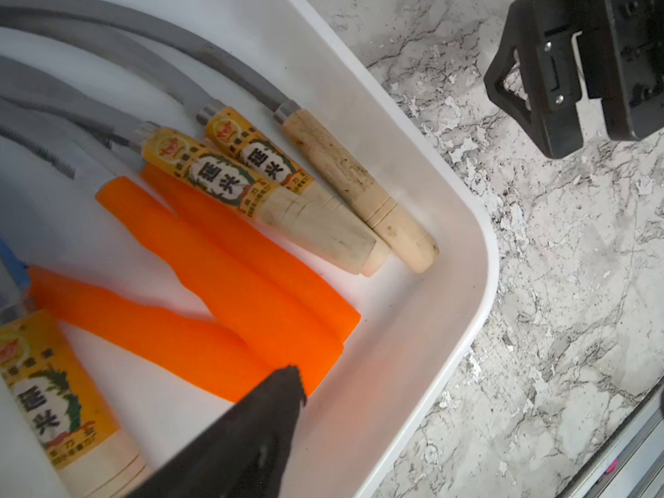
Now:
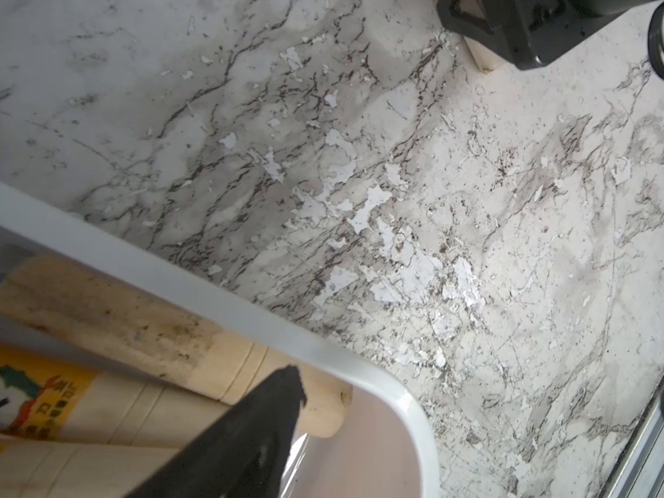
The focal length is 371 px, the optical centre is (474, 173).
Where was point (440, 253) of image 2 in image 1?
[503, 195]
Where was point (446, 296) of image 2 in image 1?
[503, 226]
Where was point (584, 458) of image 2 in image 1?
[592, 404]
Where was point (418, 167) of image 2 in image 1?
[497, 134]
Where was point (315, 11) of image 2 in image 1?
[451, 28]
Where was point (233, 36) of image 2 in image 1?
[407, 31]
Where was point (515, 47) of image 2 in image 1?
moved
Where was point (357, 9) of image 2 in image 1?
[475, 32]
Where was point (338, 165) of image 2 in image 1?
[449, 118]
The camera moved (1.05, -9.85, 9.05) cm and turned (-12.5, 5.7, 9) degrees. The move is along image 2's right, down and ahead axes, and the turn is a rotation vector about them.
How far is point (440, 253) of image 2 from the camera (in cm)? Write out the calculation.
In image 1: (503, 195)
Lens distortion: small
Corrected for the turn = (503, 195) rotated by (12.5, -5.7, -9) degrees = (463, 112)
Shift in y = 112 - 253 = -141 px
Pixels from centre = 112 - 173 = -61 px
Depth = (focal length × move down - pixels from centre × move ahead) / shift = (371 × (-9.85) - (-61) × 9.05) / (-141) = (-3654.35 - (-552.05)) / (-141) = -3102.3 / (-141) = 22.0 cm
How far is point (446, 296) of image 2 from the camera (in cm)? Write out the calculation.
In image 1: (503, 226)
Lens distortion: small, but non-square pixels can throw off triangulation
Estimated depth ≈ 22.5 cm
